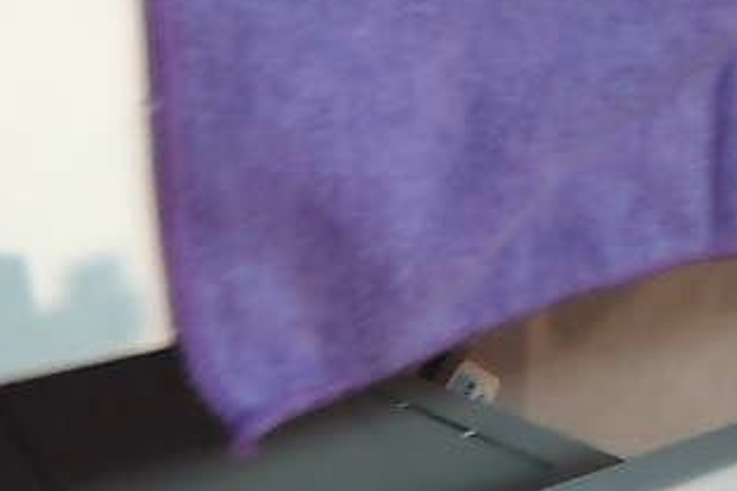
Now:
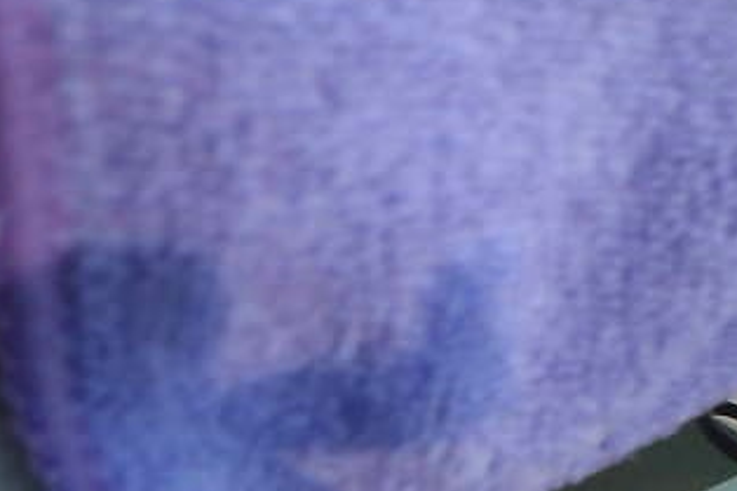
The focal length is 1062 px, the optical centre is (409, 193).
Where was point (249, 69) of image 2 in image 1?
[259, 49]
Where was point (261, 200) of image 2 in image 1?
[270, 109]
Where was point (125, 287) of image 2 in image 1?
[214, 147]
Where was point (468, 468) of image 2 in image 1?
[395, 277]
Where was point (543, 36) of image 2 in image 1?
[397, 43]
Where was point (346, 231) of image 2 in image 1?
[310, 128]
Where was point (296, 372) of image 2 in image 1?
[295, 204]
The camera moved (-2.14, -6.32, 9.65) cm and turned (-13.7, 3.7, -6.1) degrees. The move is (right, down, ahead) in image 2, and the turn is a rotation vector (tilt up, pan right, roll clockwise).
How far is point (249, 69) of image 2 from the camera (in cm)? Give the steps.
Match in image 1: (259, 49)
Lens distortion: small
Without the rotation = (259, 49) rotated by (13.7, -3.7, 6.1) degrees = (207, -247)
Parallax in y = -247 - 69 = -316 px
Pixels from centre = -247 - 193 = -440 px
Depth = (focal length * move down - pixels from centre * move ahead) / parallax = (1062 * (-6.32) - (-440) * 9.65) / (-316) = (-6711.84 - (-4246)) / (-316) = -2465.84 / (-316) = 7.8 cm
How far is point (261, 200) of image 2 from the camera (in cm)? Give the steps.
Match in image 1: (270, 109)
Lens distortion: small
Without the rotation = (270, 109) rotated by (13.7, -3.7, 6.1) degrees = (215, -178)
Parallax in y = -178 - 200 = -378 px
Pixels from centre = -178 - 193 = -371 px
Depth = (focal length * move down - pixels from centre * move ahead) / parallax = (1062 * (-6.32) - (-371) * 9.65) / (-378) = (-6711.84 - (-3580.15)) / (-378) = -3131.69 / (-378) = 8.3 cm
